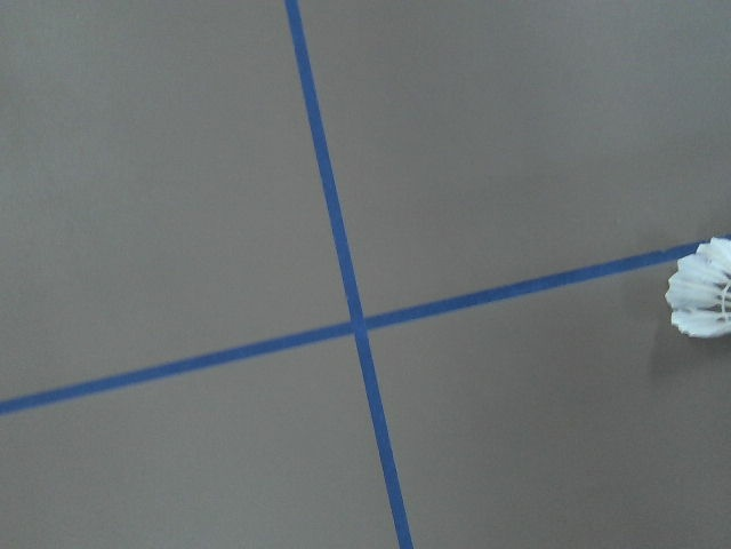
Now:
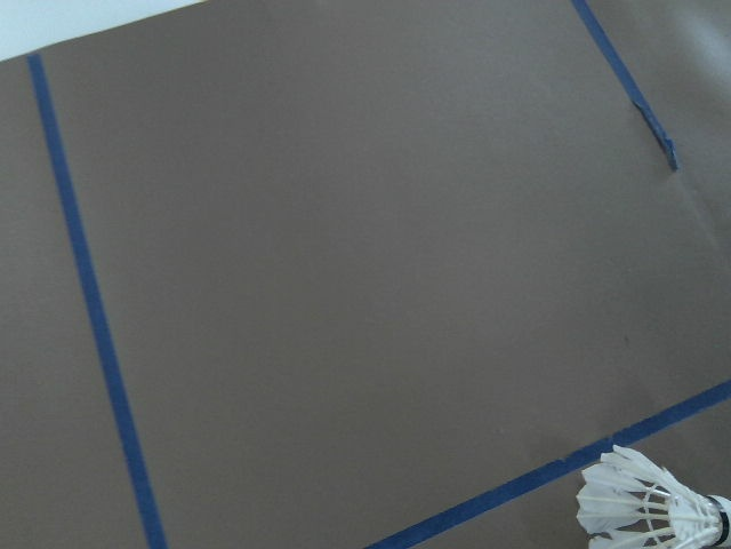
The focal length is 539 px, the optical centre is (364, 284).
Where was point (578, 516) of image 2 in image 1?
[666, 294]
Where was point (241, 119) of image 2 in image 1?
out of view
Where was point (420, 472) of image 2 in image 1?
[553, 243]
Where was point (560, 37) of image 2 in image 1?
out of view
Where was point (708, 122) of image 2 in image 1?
out of view
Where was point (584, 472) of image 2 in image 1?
[679, 261]
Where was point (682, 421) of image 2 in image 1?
out of view
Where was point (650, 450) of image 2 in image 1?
out of view
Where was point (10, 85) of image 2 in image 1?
out of view
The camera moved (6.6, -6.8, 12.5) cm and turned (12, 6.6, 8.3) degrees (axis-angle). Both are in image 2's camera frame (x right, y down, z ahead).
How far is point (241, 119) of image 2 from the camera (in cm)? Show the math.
Same point in image 1: out of view, so can't triangulate
Depth by eye ≈ 36.4 cm
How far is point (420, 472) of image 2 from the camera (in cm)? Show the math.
Same point in image 1: (553, 243)
Lens distortion: small
Without the rotation = (553, 243) rotated by (-12, -6.6, -8.3) degrees = (486, 334)
Disparity in y = 334 - 472 = -138 px
Pixels from centre = 334 - 284 = 50 px
Depth = (focal length × move down - pixels from centre × move ahead) / disparity = (539 × (-6.8) - 50 × 12.5) / (-138) = (-3665.2 - 625) / (-138) = -4290.2 / (-138) = 31.1 cm
